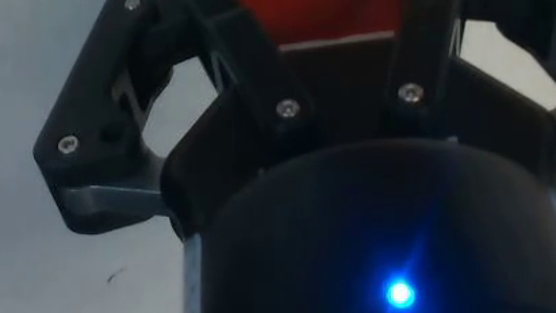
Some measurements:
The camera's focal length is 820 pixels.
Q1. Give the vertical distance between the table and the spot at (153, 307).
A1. Its height is 0.0 centimetres.

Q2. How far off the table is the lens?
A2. It's 30.5 centimetres up.

